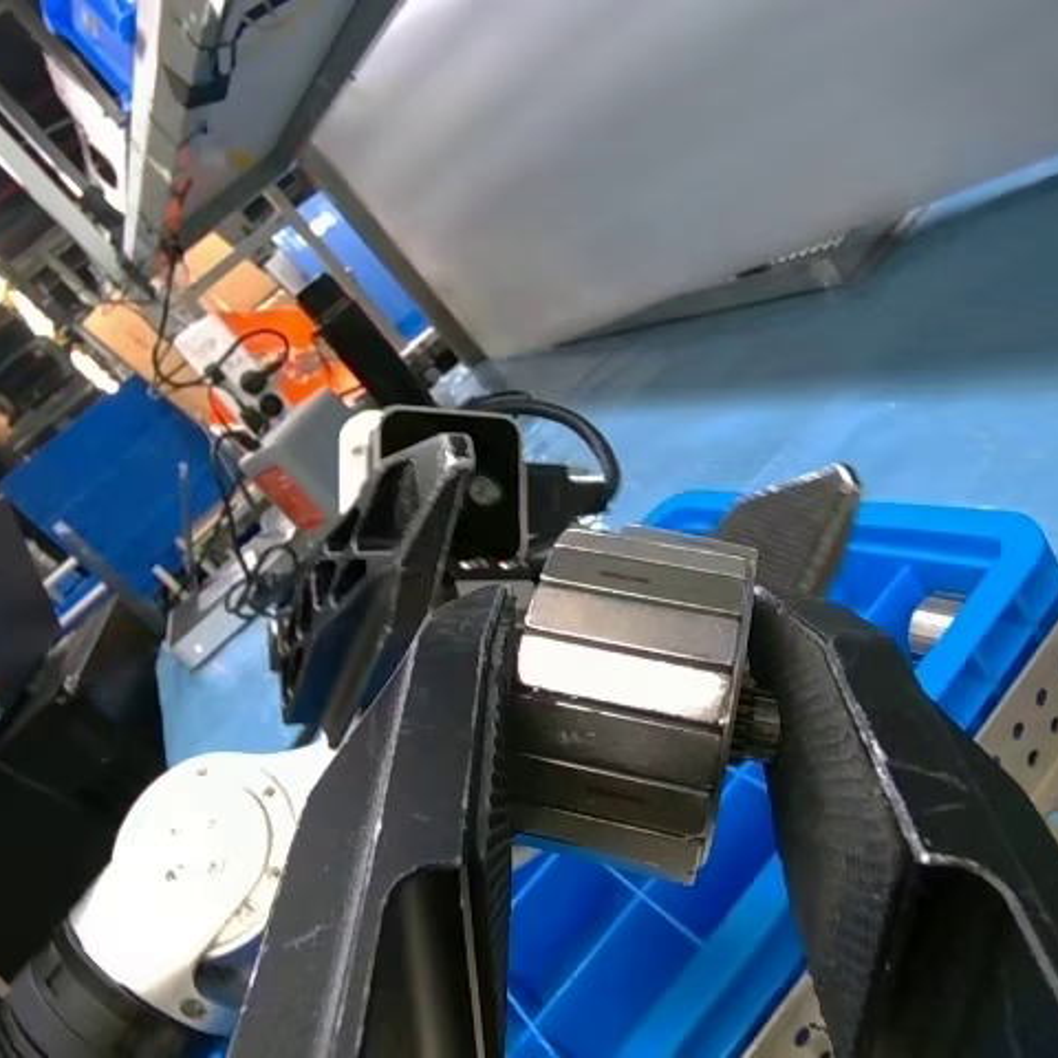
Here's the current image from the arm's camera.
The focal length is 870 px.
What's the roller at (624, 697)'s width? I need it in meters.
Roughly 0.021 m.
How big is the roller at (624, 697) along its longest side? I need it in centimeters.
Roughly 3.5 cm.
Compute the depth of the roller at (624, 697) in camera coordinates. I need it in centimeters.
Roughly 8.4 cm.
